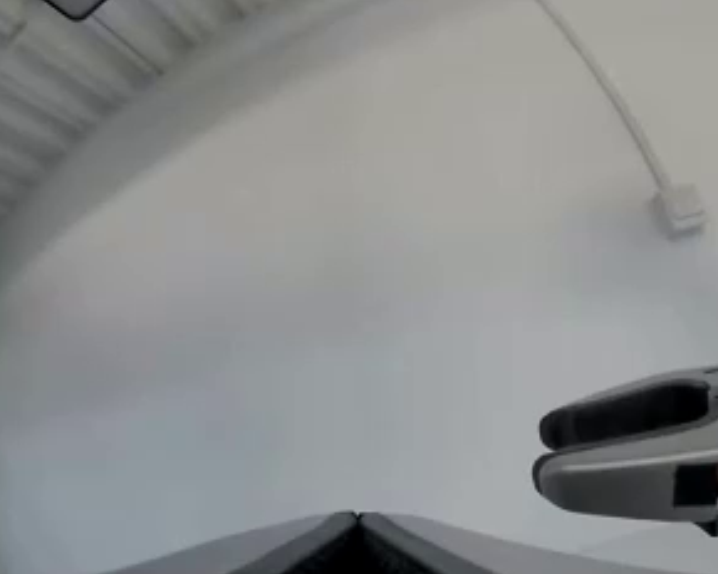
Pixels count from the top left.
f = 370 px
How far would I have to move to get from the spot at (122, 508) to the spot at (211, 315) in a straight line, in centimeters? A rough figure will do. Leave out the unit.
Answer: 70
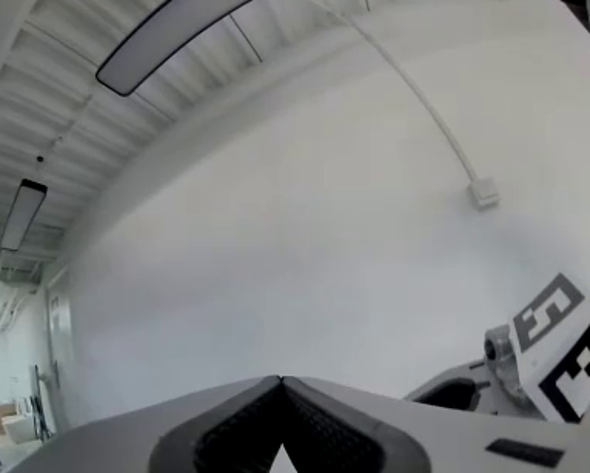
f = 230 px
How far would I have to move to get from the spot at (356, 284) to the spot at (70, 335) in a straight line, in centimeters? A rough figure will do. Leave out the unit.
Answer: 260
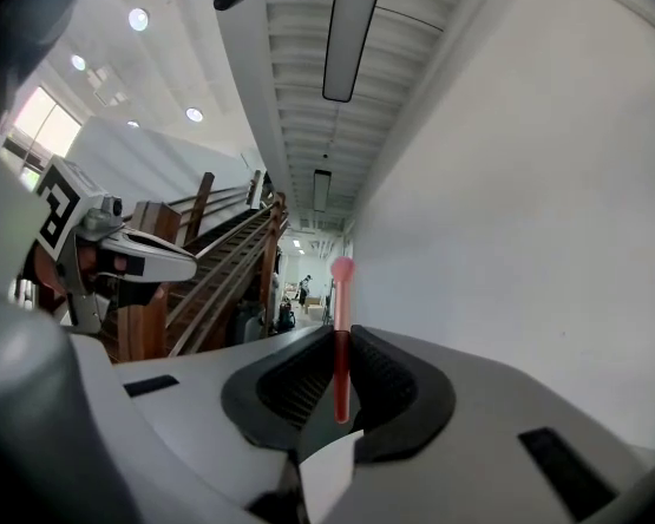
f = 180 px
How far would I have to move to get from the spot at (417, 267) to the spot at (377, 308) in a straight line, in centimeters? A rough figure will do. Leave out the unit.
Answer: 70
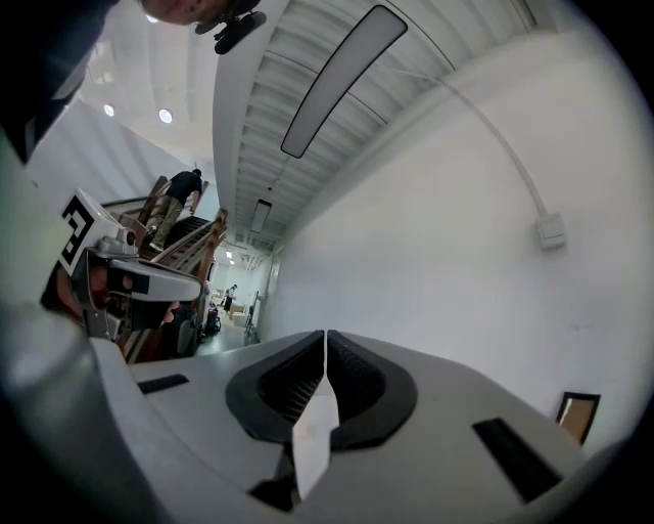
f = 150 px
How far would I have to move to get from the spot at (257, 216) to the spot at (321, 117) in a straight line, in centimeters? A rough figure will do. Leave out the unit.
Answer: 186
